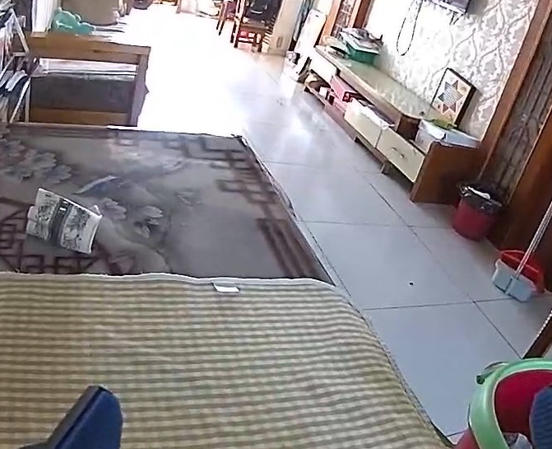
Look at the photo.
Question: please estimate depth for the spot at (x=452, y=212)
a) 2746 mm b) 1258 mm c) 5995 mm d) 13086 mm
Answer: a

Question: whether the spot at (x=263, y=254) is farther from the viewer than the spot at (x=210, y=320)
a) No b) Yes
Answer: b

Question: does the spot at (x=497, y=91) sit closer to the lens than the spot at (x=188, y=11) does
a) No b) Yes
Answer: b

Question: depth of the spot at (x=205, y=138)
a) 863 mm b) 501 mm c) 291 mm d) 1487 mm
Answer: a

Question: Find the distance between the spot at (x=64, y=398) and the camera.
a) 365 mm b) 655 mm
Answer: a

